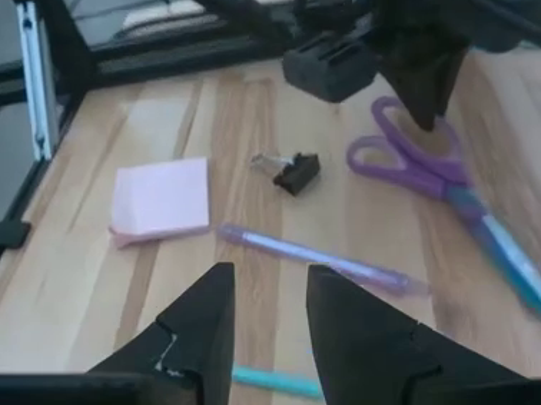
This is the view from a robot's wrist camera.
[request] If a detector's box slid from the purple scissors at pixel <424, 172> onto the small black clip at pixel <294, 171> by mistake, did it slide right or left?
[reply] left
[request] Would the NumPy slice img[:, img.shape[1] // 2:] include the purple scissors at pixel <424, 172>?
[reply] yes
